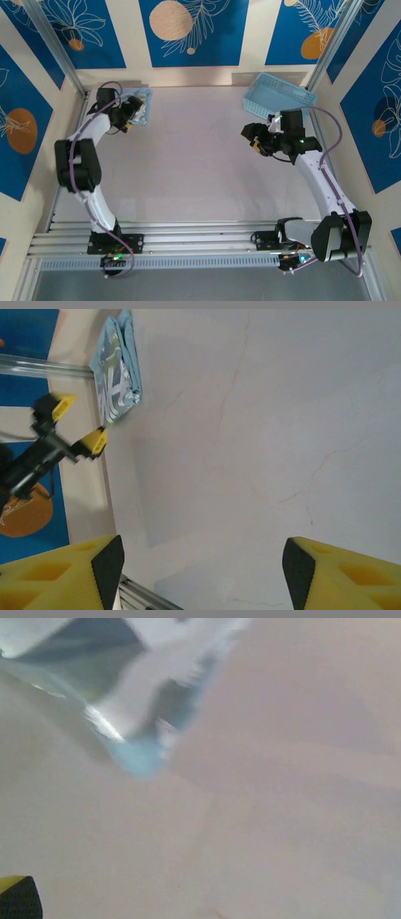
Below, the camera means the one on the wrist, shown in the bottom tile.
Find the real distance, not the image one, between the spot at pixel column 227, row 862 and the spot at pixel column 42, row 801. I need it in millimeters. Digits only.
116
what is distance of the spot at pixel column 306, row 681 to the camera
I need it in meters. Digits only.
0.260
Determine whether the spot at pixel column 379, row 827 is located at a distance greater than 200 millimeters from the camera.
yep
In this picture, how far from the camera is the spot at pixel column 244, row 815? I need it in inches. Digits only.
9.8
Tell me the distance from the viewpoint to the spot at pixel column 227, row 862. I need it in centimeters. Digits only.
24.6
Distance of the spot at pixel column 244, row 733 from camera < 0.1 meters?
nope
